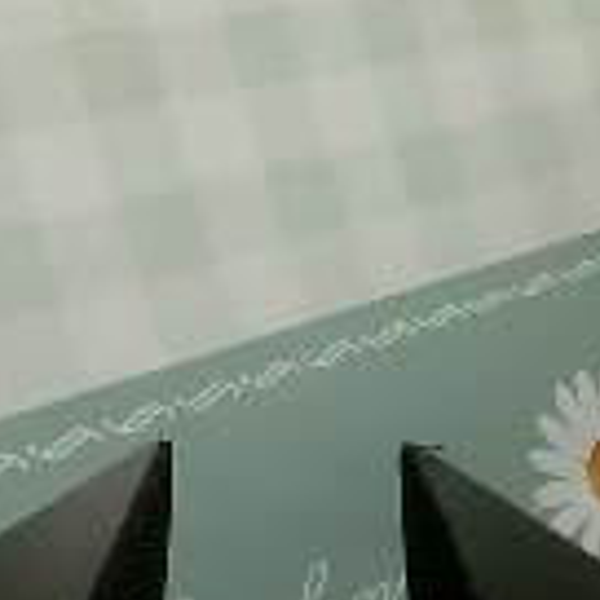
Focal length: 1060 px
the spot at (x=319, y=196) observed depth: 53 centimetres
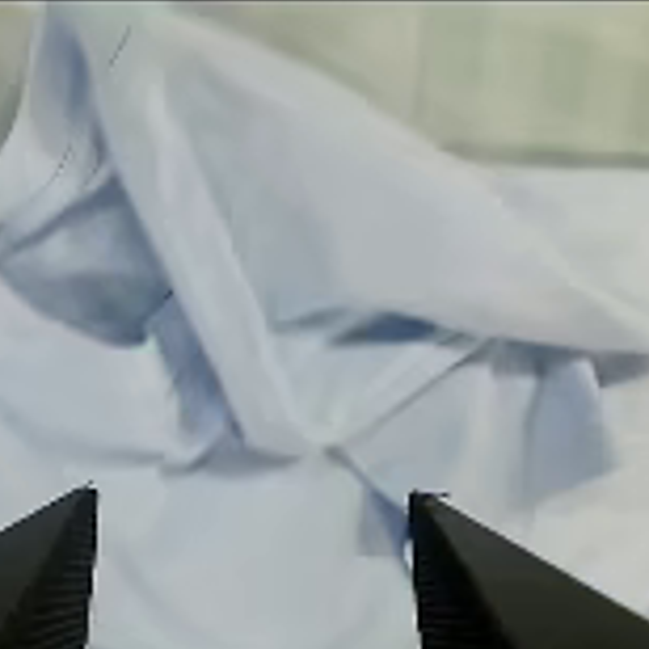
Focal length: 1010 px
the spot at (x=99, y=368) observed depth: 35 centimetres
